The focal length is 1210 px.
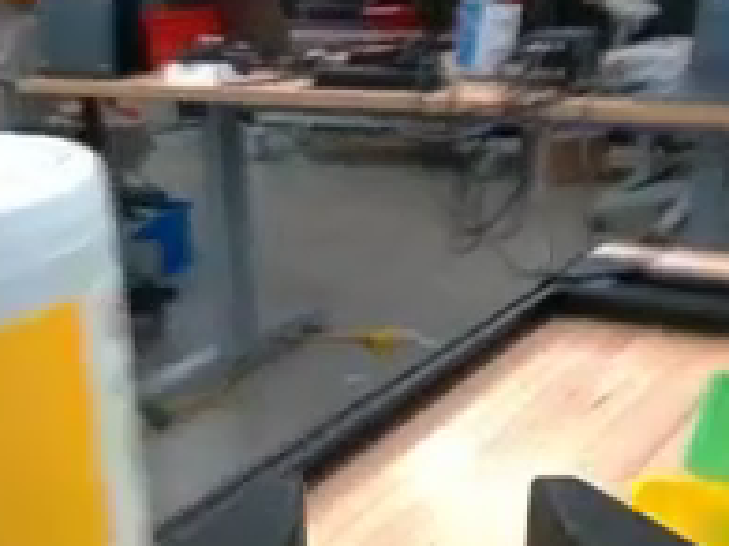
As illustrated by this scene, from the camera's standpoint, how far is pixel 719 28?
2316 millimetres

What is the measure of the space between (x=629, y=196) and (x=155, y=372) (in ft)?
5.50

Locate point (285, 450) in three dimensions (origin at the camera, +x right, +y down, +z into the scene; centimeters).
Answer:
(-4.0, 8.9, 59.9)

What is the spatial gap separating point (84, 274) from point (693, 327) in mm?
567

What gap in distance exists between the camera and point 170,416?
2873mm

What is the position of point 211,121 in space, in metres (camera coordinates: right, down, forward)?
(-0.385, -0.373, 3.023)

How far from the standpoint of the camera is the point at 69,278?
0.938ft

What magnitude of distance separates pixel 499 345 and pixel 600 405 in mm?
103

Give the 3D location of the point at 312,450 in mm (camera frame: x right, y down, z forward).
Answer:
(-27, 89, 601)

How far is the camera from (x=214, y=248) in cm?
314.2

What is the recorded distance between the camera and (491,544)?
0.53 m

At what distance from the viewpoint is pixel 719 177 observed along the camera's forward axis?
2382mm

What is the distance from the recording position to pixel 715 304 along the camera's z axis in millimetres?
791

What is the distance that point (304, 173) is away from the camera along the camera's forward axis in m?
5.16

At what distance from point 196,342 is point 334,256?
2.868 feet

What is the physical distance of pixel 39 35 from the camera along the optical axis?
2.74 meters
